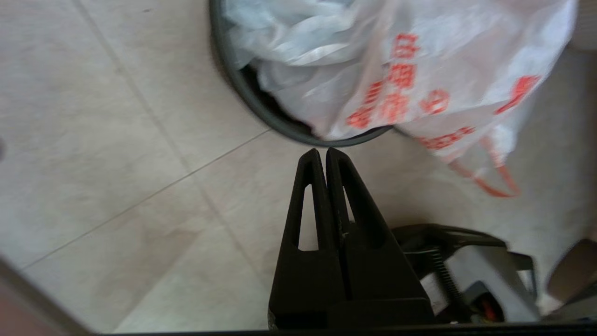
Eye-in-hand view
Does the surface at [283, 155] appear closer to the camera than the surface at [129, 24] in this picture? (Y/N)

N

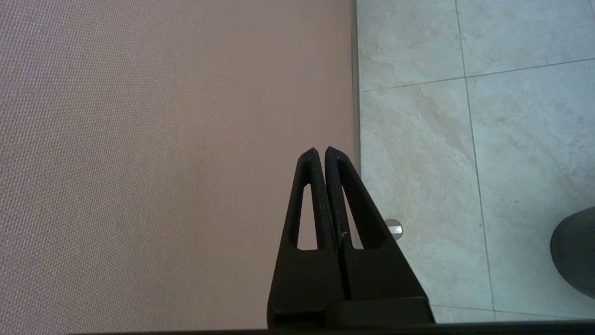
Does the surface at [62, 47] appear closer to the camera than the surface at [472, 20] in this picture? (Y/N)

Y

